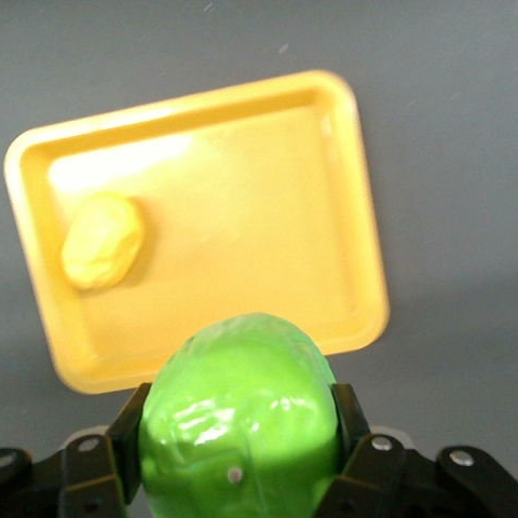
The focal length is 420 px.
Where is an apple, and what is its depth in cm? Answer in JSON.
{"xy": [239, 423], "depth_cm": 11.7}
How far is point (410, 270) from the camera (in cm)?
42.3
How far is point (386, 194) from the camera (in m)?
0.414
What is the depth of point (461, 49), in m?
0.396
